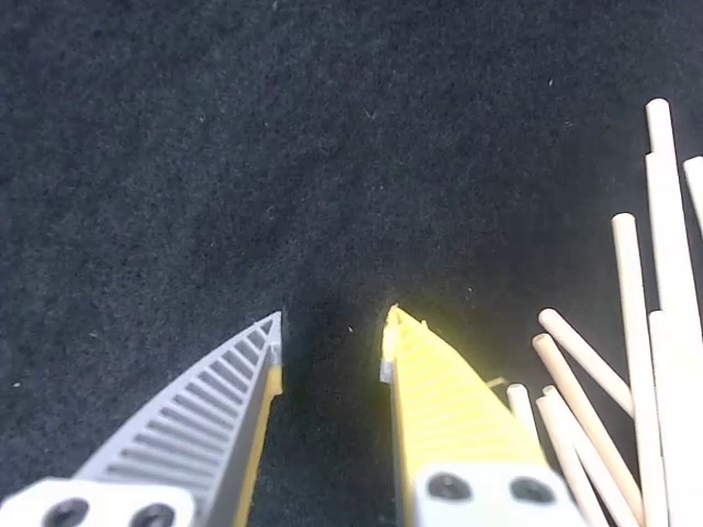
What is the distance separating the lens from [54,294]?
133 mm

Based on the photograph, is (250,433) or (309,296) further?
(309,296)

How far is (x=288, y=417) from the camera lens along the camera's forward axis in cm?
13.8

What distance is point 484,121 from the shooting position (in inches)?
5.71

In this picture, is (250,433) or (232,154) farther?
(232,154)

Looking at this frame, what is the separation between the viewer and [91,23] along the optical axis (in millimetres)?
135

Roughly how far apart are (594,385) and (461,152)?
3.06 inches

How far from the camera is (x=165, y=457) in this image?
0.083m

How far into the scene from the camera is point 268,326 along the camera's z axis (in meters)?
0.124

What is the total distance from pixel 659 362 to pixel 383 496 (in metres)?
0.088

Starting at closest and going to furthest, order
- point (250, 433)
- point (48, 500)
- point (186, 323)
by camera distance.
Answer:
point (48, 500), point (250, 433), point (186, 323)

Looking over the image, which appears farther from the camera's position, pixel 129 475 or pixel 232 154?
pixel 232 154

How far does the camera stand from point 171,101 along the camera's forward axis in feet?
0.448

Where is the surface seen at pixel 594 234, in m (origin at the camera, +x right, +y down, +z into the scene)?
(0.075, -0.007, 0.147)

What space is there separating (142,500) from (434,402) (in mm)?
54

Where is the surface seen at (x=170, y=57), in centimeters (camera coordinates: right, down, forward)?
(-4.6, -5.4, 13.7)

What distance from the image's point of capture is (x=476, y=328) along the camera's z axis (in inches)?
5.64

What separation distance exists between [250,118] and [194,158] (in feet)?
0.062

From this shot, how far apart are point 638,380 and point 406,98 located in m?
0.105

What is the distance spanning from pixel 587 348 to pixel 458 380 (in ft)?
0.208

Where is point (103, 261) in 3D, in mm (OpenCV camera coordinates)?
(-63, 1, 134)

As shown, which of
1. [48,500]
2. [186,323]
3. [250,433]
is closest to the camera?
[48,500]

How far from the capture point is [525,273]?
145 mm
